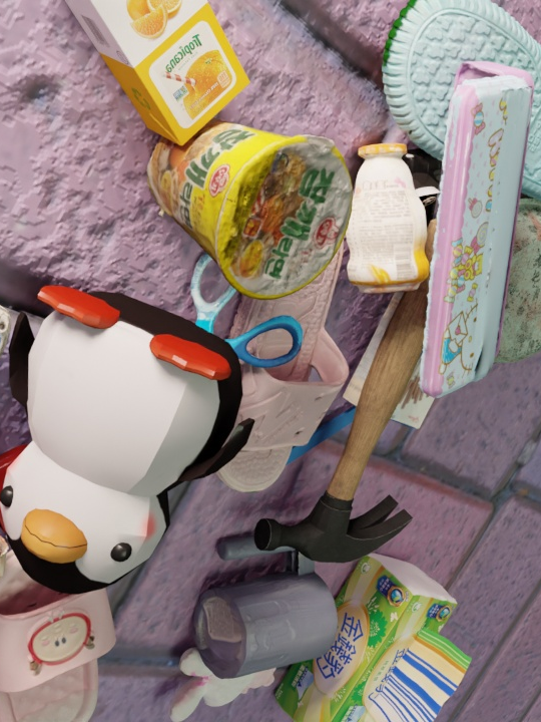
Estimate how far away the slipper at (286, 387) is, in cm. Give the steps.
Edges: (343, 246), (233, 489)
Actual size parallel to the image plane ≈ 20.4 cm
Size in pixels = √((343 − 233)² + (489 − 246)²) = 267 px
Focal length ≈ 920 px
Depth = focal length × actual size ÷ size in pixels = 920 × 20.4 ÷ 267 = 70.3 cm
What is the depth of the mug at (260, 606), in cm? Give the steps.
Edges: (248, 532), (248, 675)
Actual size parallel to the image plane ≈ 12.8 cm
Size in pixels = 675 − 532 = 143 px
Depth = focal length × actual size ÷ size in pixels = 920 × 12.8 ÷ 143 = 82.3 cm
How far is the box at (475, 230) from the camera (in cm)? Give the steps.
Edges: (496, 62), (454, 391)
Actual size parallel to the image plane ≈ 22.9 cm
Size in pixels = √((496 − 454)² + (391 − 62)²) = 332 px
Depth = focal length × actual size ÷ size in pixels = 920 × 22.9 ÷ 332 = 63.5 cm
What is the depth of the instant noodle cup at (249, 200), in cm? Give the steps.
Edges: (149, 190), (353, 190)
Actual size parallel to the image plane ≈ 12.5 cm
Size in pixels = 353 − 149 = 204 px
Depth = focal length × actual size ÷ size in pixels = 920 × 12.5 ÷ 204 = 56.4 cm
